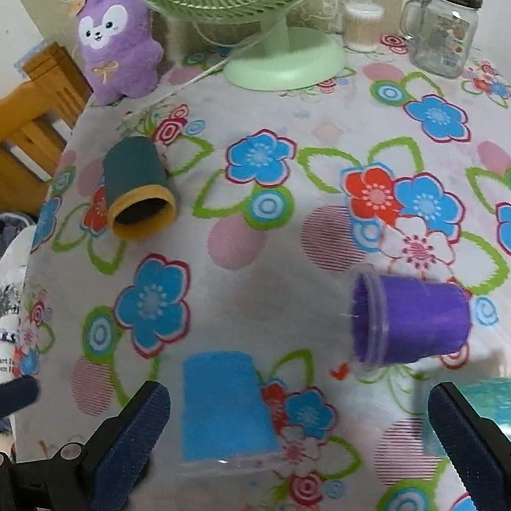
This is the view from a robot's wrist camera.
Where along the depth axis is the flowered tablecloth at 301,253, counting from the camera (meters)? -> 0.264 meters from the camera.
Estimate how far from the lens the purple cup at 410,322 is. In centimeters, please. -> 17.8 centimeters.
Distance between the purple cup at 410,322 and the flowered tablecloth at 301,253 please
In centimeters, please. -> Straight line: 12.0 centimeters.
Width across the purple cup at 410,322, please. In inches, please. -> Around 2.2 inches, I'd say.
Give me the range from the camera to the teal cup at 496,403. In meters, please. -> It's about 0.159 meters away.
